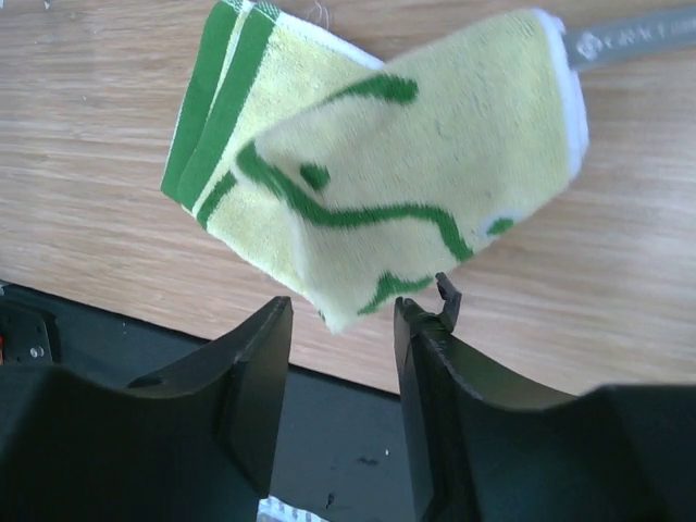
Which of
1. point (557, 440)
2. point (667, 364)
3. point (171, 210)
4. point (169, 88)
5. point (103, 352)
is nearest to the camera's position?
point (557, 440)

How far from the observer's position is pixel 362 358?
0.802ft

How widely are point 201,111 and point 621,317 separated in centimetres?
22.9

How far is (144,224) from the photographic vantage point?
0.951 feet

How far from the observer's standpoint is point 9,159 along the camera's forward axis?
1.093ft

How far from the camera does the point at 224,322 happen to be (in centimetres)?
28.3

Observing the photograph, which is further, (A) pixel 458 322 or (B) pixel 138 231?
(B) pixel 138 231

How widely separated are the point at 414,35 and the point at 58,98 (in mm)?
254

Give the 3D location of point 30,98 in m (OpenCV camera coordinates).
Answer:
(-0.230, -0.117, 0.304)

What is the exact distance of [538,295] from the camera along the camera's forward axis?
0.642ft

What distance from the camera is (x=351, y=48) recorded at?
0.622ft

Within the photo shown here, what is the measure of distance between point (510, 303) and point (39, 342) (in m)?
0.386

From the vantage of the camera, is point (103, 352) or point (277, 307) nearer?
point (277, 307)

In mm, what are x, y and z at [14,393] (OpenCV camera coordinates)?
(-27, 11, 34)

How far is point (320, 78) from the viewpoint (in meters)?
0.196

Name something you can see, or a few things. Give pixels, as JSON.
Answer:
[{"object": "pale yellow towel", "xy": [435, 141]}]

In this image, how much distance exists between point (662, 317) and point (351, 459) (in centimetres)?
18.5

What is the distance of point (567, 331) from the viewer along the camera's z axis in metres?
0.195
